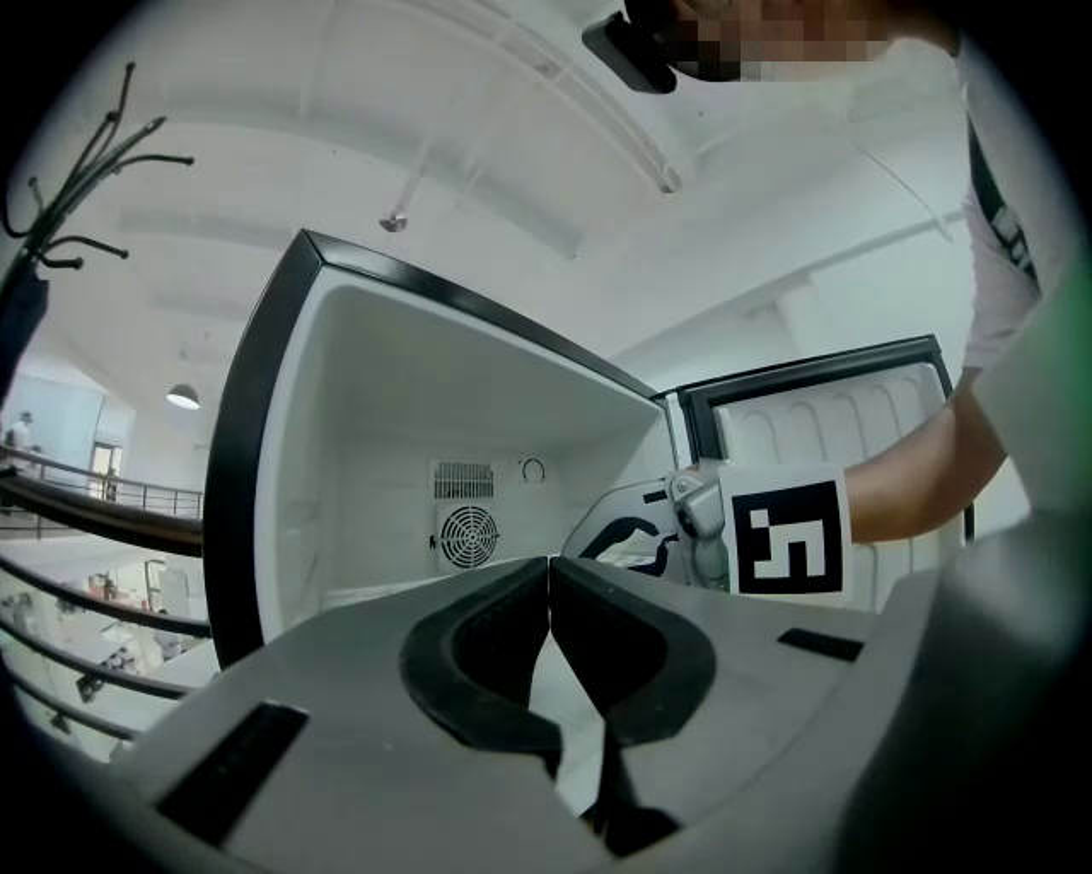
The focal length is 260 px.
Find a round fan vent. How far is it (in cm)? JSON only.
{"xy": [468, 535], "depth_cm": 32.8}
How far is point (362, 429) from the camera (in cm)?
26.4
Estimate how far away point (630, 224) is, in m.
2.285
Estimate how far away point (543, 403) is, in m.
0.290
